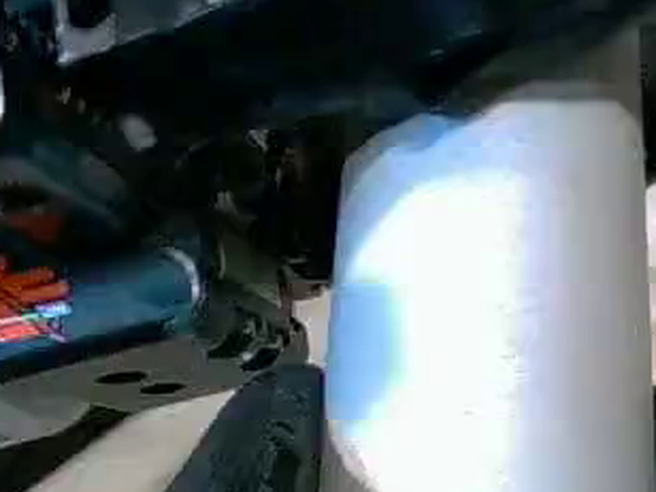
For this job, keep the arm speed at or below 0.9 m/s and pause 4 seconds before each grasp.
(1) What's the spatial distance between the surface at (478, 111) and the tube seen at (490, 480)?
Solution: ~1.7 in
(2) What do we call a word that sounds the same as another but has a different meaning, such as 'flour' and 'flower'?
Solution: Such a word is called a homophone.
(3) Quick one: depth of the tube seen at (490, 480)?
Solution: Around 3.3 in.
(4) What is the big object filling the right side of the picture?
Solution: A thick white tube-shaped piece
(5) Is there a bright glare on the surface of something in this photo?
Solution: Yes, part of a white surface is washed out by bright light.
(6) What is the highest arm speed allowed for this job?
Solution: 0.9 m/s
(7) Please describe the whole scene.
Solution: This is a blurry close-up with a large, brightly lit white tube-shaped piece on the right. On the left is a dark blue cylindrical part with red markings, next to dark, cluttered machinery. The upper part of the view is mostly in deep shadow, with lighter surfaces below.
